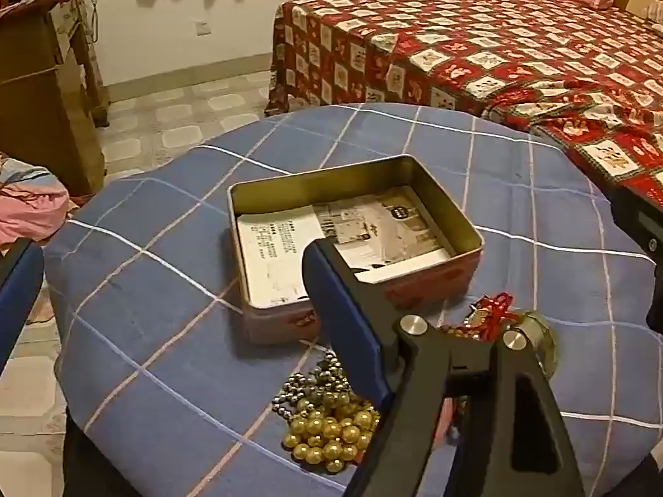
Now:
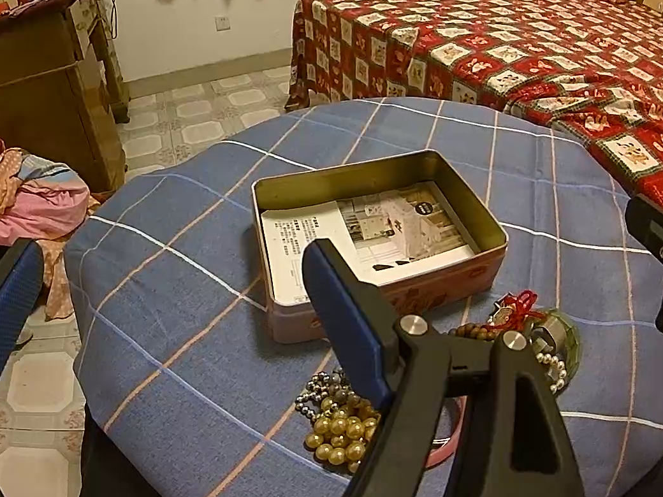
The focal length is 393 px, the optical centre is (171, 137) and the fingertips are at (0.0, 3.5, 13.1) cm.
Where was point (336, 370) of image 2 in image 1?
[312, 371]
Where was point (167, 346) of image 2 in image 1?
[145, 347]
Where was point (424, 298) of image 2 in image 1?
[400, 300]
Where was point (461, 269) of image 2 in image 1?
[437, 271]
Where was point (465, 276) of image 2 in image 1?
[441, 278]
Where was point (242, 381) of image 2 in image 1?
[219, 382]
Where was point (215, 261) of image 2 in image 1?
[191, 264]
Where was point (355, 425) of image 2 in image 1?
[331, 425]
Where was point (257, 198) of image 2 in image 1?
[234, 202]
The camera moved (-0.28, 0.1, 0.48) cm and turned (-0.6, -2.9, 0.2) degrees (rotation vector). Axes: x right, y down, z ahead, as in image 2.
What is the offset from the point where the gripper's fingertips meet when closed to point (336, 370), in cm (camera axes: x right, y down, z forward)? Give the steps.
Same point in image 1: (312, 371)
Lens distortion: too large to triangulate
Depth ≈ 21.7 cm
Right of the camera ≈ 11.3 cm
Down from the camera ≈ 16.0 cm
From the fingertips = (right, down, depth) − fingertips = (11.3, 16.0, 21.7) − (0.0, 3.5, 13.1) = (11.3, 12.5, 8.6) cm
Between the fingers? no
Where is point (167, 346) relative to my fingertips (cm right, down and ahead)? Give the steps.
Same point in image 1: (145, 347)
Lens distortion: too large to triangulate
Depth ≈ 26.3 cm
Right of the camera ≈ -0.3 cm
Down from the camera ≈ 15.6 cm
From the fingertips = (right, down, depth) − fingertips = (-0.3, 15.6, 26.3) − (0.0, 3.5, 13.1) = (-0.3, 12.1, 13.2) cm
Between the fingers? no
